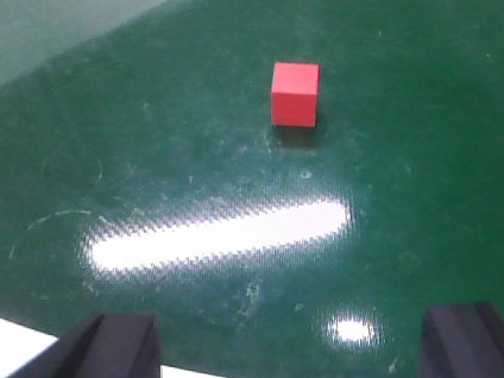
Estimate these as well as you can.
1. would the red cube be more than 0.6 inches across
yes
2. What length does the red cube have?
approximately 2.0 inches
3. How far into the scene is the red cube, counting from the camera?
approximately 17.3 inches
